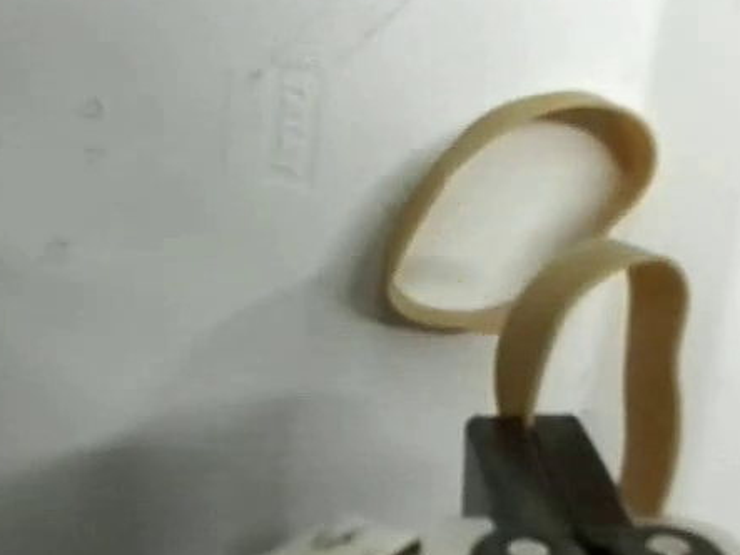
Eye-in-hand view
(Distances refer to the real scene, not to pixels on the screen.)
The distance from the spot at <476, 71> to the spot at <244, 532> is ten centimetres.
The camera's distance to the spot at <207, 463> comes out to twenty-three centimetres.
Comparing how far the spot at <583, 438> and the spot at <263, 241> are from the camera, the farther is the spot at <263, 241>.
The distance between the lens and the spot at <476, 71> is twenty-one centimetres.
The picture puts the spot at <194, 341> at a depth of twenty-two centimetres.
